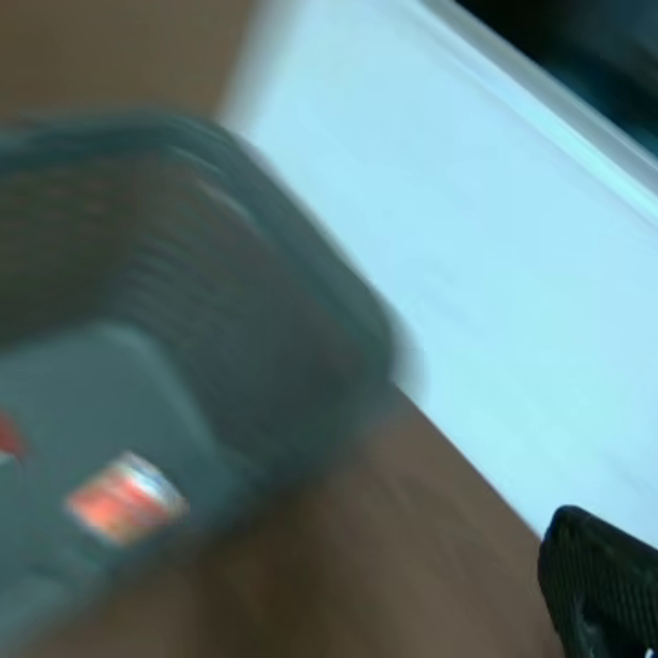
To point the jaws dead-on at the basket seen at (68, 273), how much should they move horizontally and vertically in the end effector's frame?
left 0.156 m and down 0.106 m
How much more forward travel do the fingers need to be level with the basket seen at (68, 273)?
roughly 0.402 m
